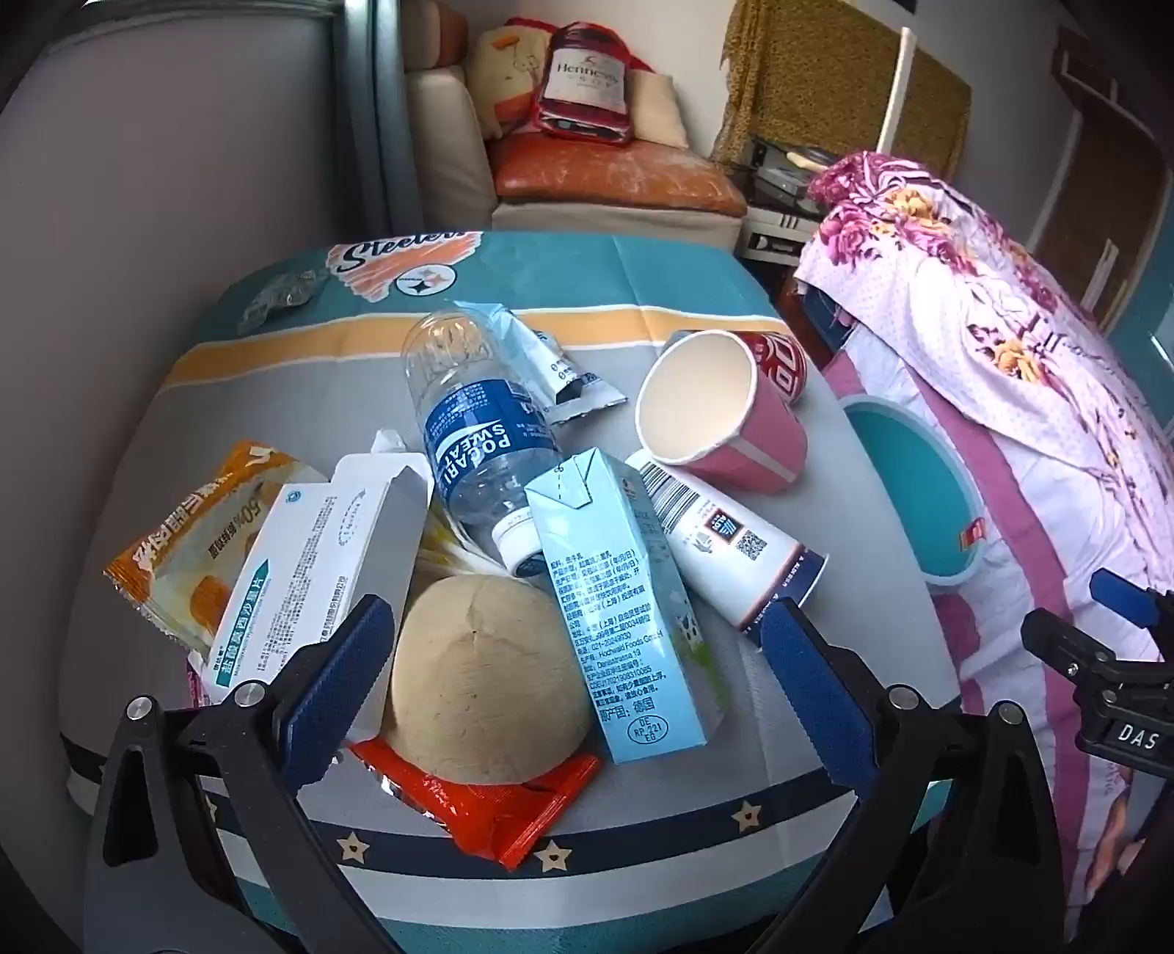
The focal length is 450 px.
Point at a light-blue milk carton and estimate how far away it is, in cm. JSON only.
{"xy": [650, 671], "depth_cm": 14.6}
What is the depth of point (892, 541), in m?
0.25
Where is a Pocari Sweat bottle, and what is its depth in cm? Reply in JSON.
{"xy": [486, 439], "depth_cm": 20.0}
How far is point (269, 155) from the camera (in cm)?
46.7
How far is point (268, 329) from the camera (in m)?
0.33
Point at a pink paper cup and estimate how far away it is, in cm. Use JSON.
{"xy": [711, 415], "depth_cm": 22.8}
